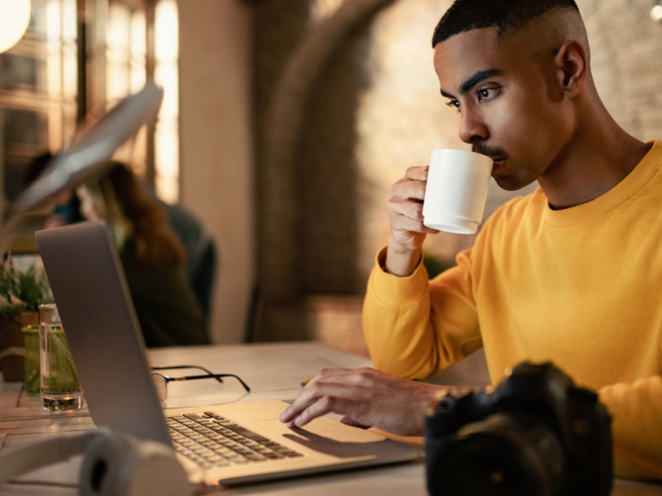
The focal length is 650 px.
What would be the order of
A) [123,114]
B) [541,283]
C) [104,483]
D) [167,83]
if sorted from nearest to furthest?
[104,483], [123,114], [541,283], [167,83]

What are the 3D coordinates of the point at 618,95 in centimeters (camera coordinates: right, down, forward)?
(142, -76, 323)

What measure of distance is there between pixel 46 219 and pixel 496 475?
3.66 meters

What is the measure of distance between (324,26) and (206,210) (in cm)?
157

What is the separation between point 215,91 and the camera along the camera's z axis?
481 centimetres

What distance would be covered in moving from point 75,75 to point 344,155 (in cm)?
194

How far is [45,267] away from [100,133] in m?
0.18

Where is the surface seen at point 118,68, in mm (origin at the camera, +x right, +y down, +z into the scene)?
(-1428, -1208, 4318)

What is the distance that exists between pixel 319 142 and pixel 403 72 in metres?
0.97

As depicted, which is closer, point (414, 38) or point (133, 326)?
point (133, 326)

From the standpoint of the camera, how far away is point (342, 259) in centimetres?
494

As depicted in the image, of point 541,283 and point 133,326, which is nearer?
point 133,326

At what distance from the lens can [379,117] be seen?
4.60 meters

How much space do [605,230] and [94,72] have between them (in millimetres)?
3881

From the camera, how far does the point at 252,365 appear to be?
1.44 meters

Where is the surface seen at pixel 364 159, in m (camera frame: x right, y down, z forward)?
(0.24, -0.65, 4.76)

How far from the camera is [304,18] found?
4.71m

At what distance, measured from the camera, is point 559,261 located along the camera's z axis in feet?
3.34

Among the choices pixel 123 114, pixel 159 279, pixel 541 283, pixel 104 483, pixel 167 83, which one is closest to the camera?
pixel 104 483

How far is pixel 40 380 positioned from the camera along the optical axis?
1.04 m

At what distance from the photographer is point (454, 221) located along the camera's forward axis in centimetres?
89

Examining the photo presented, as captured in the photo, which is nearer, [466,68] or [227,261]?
[466,68]

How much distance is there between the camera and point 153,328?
8.28 ft
